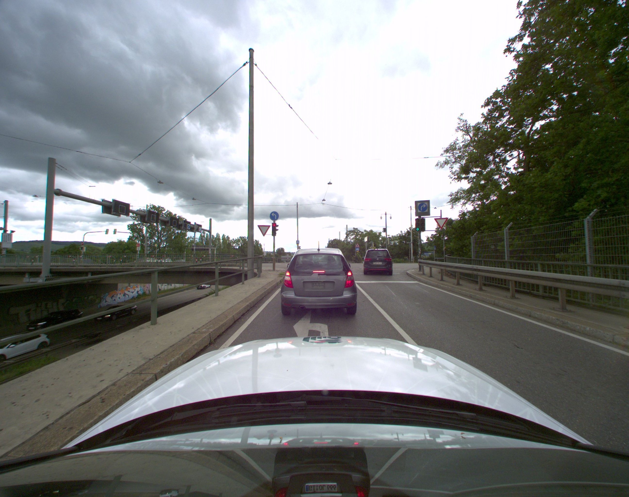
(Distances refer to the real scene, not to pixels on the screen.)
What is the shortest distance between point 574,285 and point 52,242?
88.9ft

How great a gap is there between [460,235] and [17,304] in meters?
44.6

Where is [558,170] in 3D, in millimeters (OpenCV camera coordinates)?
(8720, -2758, 8573)

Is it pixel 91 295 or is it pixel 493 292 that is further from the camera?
pixel 91 295

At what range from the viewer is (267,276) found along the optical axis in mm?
11972

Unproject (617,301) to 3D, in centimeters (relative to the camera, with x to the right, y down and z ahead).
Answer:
(604, 109, 476)

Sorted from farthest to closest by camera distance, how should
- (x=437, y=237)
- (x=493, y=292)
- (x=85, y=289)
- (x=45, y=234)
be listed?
(x=437, y=237) → (x=85, y=289) → (x=45, y=234) → (x=493, y=292)

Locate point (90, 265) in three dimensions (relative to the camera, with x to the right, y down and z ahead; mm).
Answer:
(-18816, 1499, 19392)

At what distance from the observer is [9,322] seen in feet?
83.8

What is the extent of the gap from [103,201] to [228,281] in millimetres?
14634

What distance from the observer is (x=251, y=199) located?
11.8 m

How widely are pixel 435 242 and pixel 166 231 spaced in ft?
253

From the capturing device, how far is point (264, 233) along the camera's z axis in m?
15.3

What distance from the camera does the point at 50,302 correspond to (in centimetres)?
2956

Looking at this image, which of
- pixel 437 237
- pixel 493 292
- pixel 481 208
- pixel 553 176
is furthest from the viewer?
pixel 437 237

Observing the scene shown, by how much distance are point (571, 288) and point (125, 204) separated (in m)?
30.2

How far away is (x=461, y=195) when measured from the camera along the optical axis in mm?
19718

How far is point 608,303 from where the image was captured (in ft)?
16.1

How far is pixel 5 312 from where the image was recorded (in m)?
25.2

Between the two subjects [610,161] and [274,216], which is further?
[274,216]

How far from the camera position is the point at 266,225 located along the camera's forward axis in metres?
15.5

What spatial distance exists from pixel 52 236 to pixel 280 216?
16.6 meters

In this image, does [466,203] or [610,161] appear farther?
[466,203]
